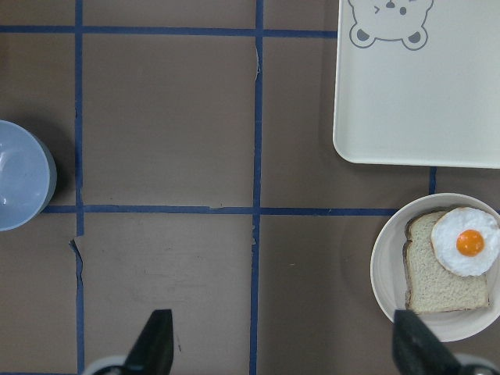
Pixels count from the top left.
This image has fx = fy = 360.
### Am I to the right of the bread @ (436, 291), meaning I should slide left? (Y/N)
N.

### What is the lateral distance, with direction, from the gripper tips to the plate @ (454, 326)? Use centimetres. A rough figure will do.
26cm right, roughly.

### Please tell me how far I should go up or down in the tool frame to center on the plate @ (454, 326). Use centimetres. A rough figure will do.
In the gripper frame, the vertical correction needed to align with the plate @ (454, 326) is 16cm down.

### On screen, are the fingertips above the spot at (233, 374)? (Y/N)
Y.

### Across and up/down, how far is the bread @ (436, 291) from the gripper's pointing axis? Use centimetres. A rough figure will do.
To line the gripper up with the bread @ (436, 291) in its own frame, it should move 23cm right and 11cm down.

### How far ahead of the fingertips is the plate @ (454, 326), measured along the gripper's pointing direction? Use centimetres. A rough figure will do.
31cm or so.

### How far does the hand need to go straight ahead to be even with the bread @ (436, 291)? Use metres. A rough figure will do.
Roughly 0.31m ahead of the tips.

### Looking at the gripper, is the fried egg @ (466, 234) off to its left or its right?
From what I can see, right.

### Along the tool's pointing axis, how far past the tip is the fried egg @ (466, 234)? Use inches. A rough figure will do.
About 12in, forward only.

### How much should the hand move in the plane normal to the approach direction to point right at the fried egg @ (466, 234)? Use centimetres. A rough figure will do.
It's 26cm right and 4cm down in the gripper's frame.

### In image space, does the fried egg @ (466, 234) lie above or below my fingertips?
In the picture, the fried egg @ (466, 234) is above the fingertips.

